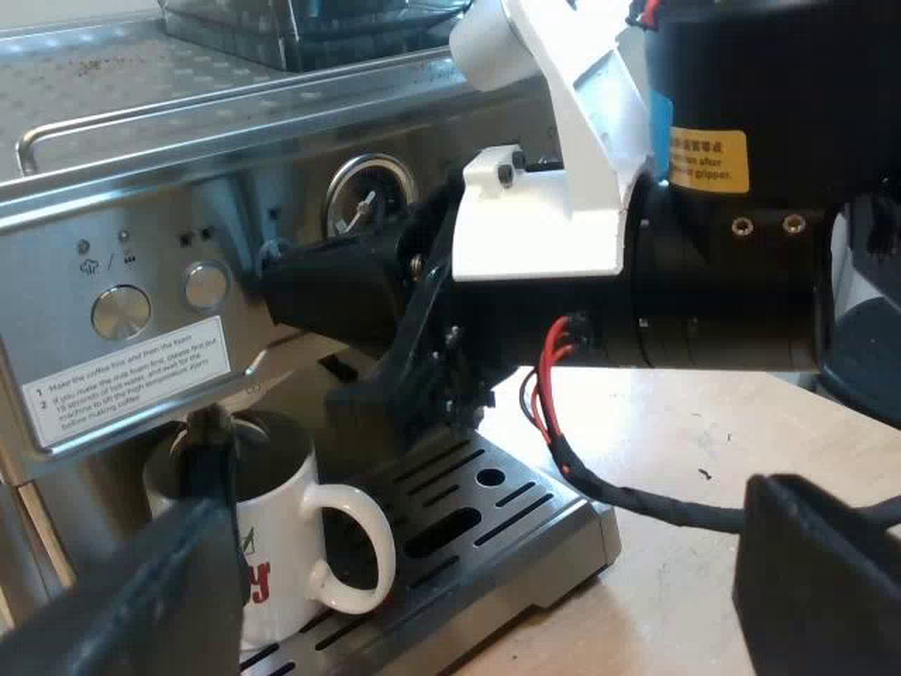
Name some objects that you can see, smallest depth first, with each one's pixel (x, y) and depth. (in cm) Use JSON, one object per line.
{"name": "silver espresso machine", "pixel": [152, 165], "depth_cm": 27.2}
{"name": "white mug", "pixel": [280, 499], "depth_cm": 39.8}

